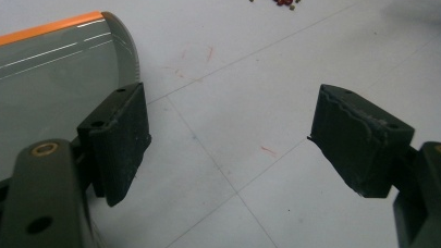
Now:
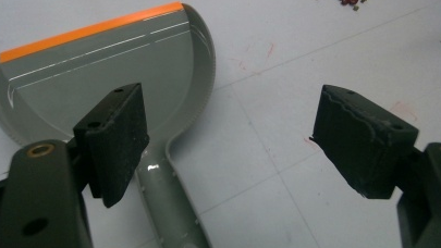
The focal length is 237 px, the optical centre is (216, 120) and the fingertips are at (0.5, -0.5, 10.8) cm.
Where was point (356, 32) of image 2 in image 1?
[297, 29]
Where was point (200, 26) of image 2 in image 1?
[123, 35]
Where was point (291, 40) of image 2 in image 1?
[231, 42]
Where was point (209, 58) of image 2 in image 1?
[134, 68]
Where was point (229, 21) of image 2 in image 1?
[159, 27]
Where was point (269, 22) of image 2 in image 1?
[205, 26]
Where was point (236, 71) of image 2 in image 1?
[172, 80]
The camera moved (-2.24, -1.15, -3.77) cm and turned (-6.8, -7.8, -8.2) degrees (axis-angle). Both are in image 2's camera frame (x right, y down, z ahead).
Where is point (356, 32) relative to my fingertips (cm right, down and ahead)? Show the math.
Match in image 1: (297, 29)
Lens distortion: small
Without the rotation = (297, 29) rotated by (6.8, 7.8, 8.2) degrees = (357, 5)
Disparity in y = 5 - 32 = -27 px
Pixels from centre = 5 - 120 = -115 px
Depth = (focal length × move down - pixels from centre × move ahead) / disparity = (237 × (-1.15) - (-115) × (-3.77)) / (-27) = (-272.55 - 433.55) / (-27) = -706.1 / (-27) = 26.2 cm
Right of the camera ≈ 15.6 cm
Down from the camera ≈ -9.9 cm
Offset = (right, down, depth) - fingertips = (15.6, -9.9, 26.2) - (0.5, -0.5, 10.8) = (15.1, -9.4, 15.4) cm
Between the fingers? no
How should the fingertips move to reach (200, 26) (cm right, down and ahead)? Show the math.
Match in image 1: (123, 35)
Lens distortion: small
Without the rotation = (123, 35) rotated by (6.8, 7.8, 8.2) degrees = (170, -5)
Disparity in y = -5 - 26 = -31 px
Pixels from centre = -5 - 120 = -125 px
Depth = (focal length × move down - pixels from centre × move ahead) / disparity = (237 × (-1.15) - (-125) × (-3.77)) / (-31) = (-272.55 - 471.25) / (-31) = -743.8 / (-31) = 24.0 cm
Right of the camera = (x - centre x) × depth / focal length = (200 - 216) × 24.0 / 237 = -1.6 cm
Down from the camera = (y - centre y) × depth / focal length = (26 - 120) × 24.0 / 237 = -9.5 cm
Offset = (right, down, depth) - fingertips = (-1.6, -9.5, 24.0) - (0.5, -0.5, 10.8) = (-2.1, -9.0, 13.2) cm
Between the fingers? no
